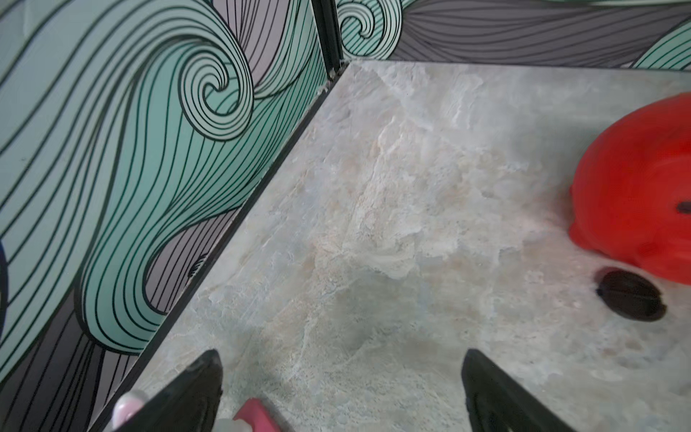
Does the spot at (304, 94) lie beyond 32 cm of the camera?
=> yes
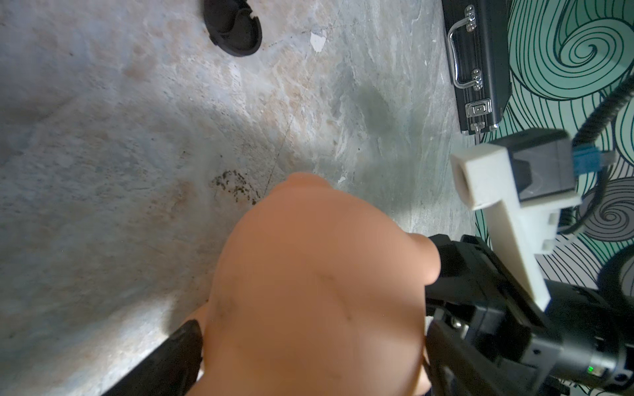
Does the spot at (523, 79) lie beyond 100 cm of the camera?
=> no
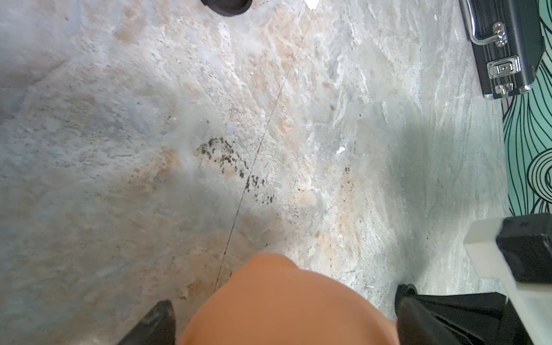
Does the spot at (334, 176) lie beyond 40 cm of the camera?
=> no
